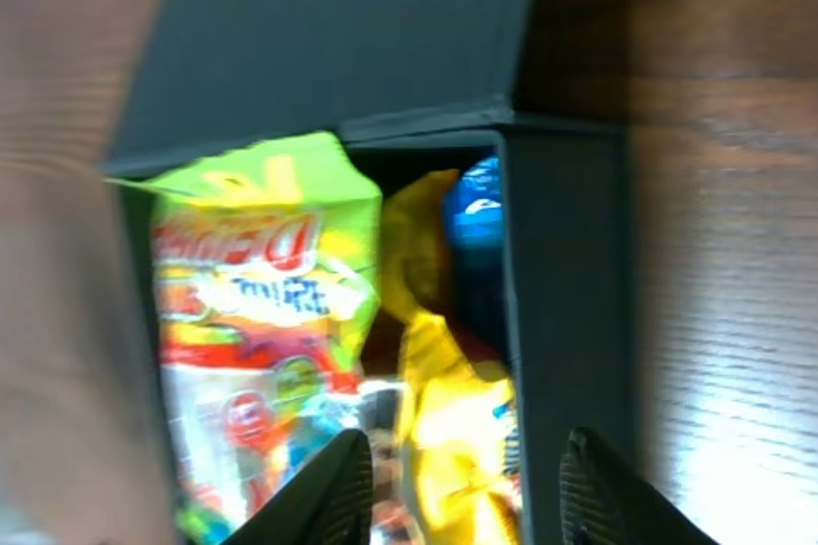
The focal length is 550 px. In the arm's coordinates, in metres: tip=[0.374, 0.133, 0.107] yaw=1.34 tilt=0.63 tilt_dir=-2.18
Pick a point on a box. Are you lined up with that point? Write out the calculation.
Box: pixel (370, 54)
Spot straight below the gripper: (651, 312)
Error right in the image ≈ -0.060 m
Error up in the image ≈ 0.079 m
Image right, in the arm's axes = (cos(yaw), sin(yaw)) = (cos(1.34), sin(1.34)) = (0.229, 0.973)
Image up, in the arm's axes = (-sin(yaw), cos(yaw)) = (-0.973, 0.229)
Move = error right × image right + error up × image up = -0.060 × (0.229, 0.973) + 0.079 × (-0.973, 0.229) = (-0.091, -0.040) m
Goal = tip + move = (0.374, 0.133) + (-0.091, -0.040) = (0.283, 0.093) m
Distance to move = √((-0.091)² + (-0.040)²) = 0.099 m
Lined up (within 0.02 m)? 0.099 ≥ 0.02, so no
